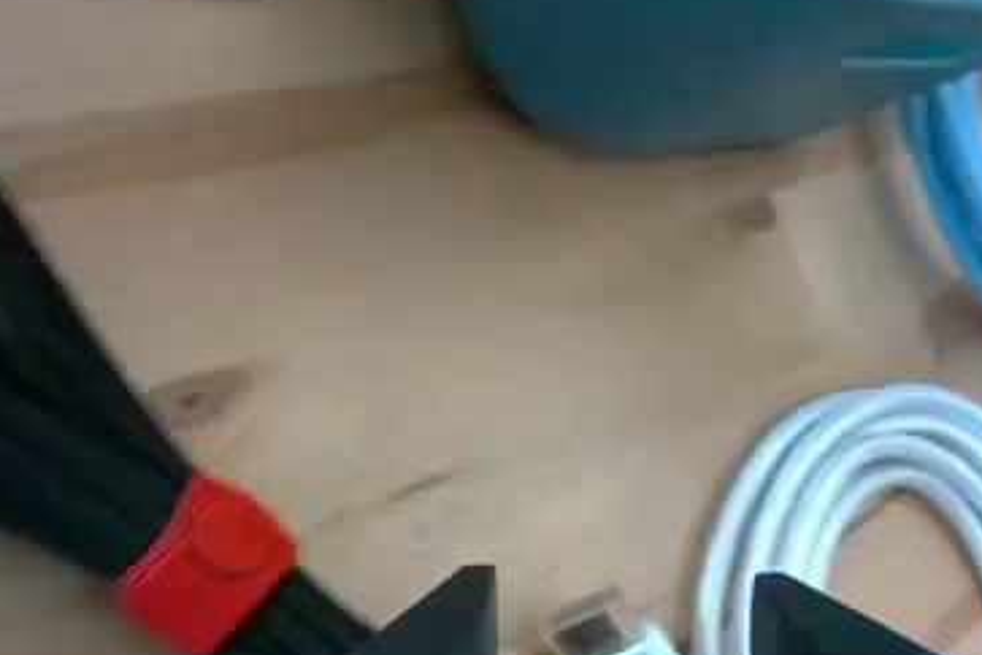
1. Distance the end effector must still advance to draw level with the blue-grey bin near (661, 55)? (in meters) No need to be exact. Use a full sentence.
The fingertips would draw level with the blue-grey bin near (661, 55) after a forward move of 0.07 meters.
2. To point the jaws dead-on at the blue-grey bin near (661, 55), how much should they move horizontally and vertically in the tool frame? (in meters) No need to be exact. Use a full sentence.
In gripper coordinates, pointing the fingers straight at the blue-grey bin near (661, 55) calls for a shift of 0.01 meters to the right and 0.07 meters up.
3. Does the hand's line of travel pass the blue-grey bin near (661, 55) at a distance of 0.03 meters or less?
no
